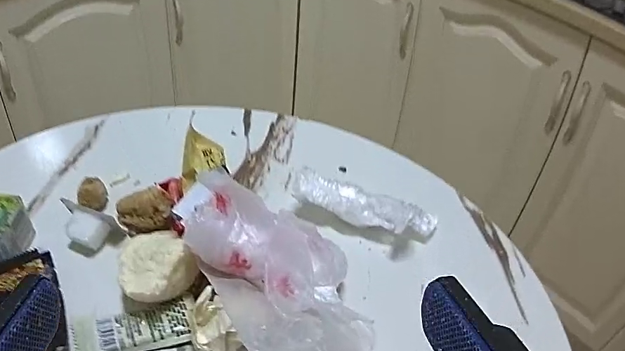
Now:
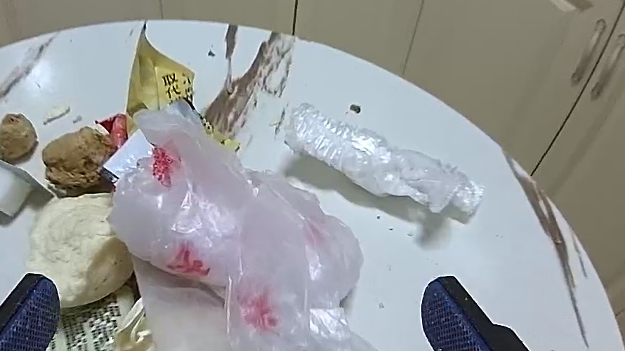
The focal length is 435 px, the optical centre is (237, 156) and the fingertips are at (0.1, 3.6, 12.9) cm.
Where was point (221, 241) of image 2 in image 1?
[259, 246]
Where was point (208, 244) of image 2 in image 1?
[251, 249]
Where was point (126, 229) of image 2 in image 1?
[198, 243]
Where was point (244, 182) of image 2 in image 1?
[269, 215]
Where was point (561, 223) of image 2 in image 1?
[504, 240]
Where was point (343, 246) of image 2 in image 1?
[333, 253]
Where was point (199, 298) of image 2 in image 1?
[244, 285]
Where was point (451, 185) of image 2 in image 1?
[410, 216]
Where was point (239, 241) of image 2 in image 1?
[269, 247]
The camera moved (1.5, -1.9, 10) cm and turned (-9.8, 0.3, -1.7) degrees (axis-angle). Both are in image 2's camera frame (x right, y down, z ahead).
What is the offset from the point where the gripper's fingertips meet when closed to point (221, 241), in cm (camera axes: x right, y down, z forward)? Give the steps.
Match in image 1: (259, 246)
Lens distortion: small
With the camera's turn undone = (259, 246) rotated by (9.8, -0.3, 1.7) degrees = (255, 171)
Shift in y = 171 − 241 = -70 px
Pixels from centre = 171 − 156 = 15 px
Depth = (focal length × move down − pixels from centre × move ahead) ÷ shift = (435 × (-1.9) − 15 × 10) ÷ (-70) = (-826.5 − 150) ÷ (-70) = -976.5 ÷ (-70) = 13.9 cm
Right of the camera = (x − centre x) × depth ÷ focal length = (221 − 237) × 13.9 ÷ 435 = -0.5 cm
Down from the camera = (y − centre y) × depth ÷ focal length = (241 − 156) × 13.9 ÷ 435 = 2.7 cm
Offset = (right, down, depth) − fingertips = (-0.5, 2.7, 13.9) − (0.1, 3.6, 12.9) = (-0.6, -0.9, 1.0) cm
If I closed now, would that point be between the fingertips? maybe
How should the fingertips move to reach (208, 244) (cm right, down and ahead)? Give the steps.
Match in image 1: (251, 249)
Lens distortion: small
With the camera's turn undone = (251, 249) rotated by (9.8, -0.3, 1.7) degrees = (247, 174)
Shift in y = 174 − 244 = -70 px
Pixels from centre = 174 − 156 = 18 px
Depth = (focal length × move down − pixels from centre × move ahead) ÷ shift = (435 × (-1.9) − 18 × 10) ÷ (-70) = (-826.5 − 180) ÷ (-70) = -1006.5 ÷ (-70) = 14.4 cm
Right of the camera = (x − centre x) × depth ÷ focal length = (208 − 237) × 14.4 ÷ 435 = -1.0 cm
Down from the camera = (y − centre y) × depth ÷ focal length = (244 − 156) × 14.4 ÷ 435 = 2.9 cm
Offset = (right, down, depth) − fingertips = (-1.0, 2.9, 14.4) − (0.1, 3.6, 12.9) = (-1.1, -0.7, 1.5) cm
If I closed now, would that point be between the fingertips? no
